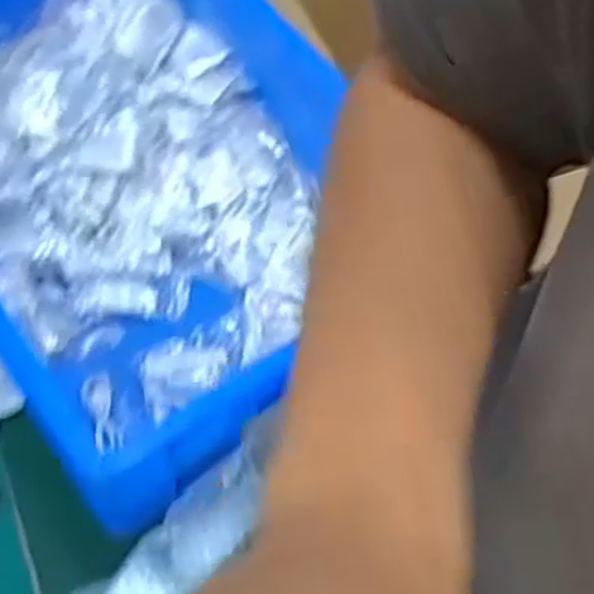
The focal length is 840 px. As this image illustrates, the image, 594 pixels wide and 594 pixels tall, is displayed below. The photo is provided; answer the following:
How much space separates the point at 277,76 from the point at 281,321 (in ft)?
0.75

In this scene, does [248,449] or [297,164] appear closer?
[248,449]

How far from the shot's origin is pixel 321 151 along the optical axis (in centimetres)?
76.8

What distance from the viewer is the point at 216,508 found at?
2.044ft

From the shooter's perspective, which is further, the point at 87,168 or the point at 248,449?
the point at 87,168

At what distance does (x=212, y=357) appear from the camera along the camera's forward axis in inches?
28.68

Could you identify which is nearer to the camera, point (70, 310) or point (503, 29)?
point (503, 29)

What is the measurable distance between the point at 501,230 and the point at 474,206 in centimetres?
1.4

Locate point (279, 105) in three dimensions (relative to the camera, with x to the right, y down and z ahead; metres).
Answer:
(-0.017, -0.181, 0.793)

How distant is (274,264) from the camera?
29.39 inches

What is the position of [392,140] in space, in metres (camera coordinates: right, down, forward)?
(0.037, -0.060, 0.325)

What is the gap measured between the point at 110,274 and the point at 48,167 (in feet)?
0.37

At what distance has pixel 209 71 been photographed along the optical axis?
0.80m

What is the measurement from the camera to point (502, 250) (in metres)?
0.29

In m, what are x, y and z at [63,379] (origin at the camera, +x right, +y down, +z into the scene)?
(-0.197, 0.070, 0.698)

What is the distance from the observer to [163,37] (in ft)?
2.60

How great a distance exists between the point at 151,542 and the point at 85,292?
249 mm

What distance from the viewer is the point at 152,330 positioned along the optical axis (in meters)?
0.74

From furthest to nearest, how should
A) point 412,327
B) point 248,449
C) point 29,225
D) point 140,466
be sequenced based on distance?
point 29,225
point 140,466
point 248,449
point 412,327

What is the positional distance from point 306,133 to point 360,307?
0.53m

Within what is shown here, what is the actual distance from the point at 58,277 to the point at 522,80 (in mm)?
548

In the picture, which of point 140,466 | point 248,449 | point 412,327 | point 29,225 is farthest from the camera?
point 29,225

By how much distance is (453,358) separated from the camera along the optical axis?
0.26 metres
